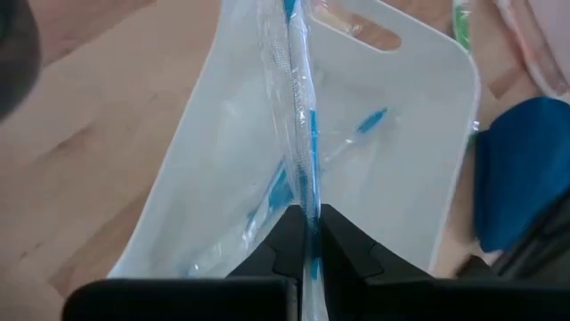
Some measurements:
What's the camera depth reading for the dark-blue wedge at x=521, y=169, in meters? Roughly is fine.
about 0.22 meters
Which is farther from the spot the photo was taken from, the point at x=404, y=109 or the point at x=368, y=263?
the point at x=404, y=109
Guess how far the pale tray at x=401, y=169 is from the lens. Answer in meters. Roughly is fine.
about 0.23 meters
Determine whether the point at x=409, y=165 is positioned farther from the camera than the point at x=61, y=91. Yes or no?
yes
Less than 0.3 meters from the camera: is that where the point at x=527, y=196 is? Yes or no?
yes
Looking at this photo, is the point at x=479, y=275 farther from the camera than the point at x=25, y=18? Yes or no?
yes
